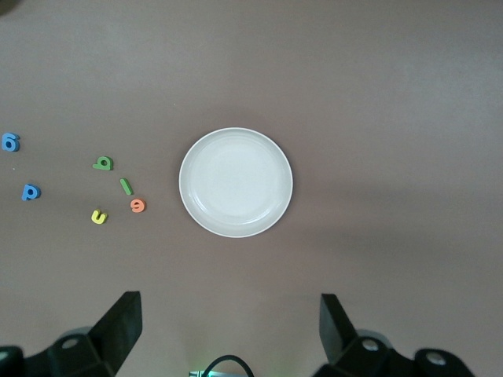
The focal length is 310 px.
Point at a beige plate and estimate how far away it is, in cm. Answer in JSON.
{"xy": [236, 182], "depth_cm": 55.2}
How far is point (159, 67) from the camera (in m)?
0.510
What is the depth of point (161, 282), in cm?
61.3
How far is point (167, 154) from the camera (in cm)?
54.7
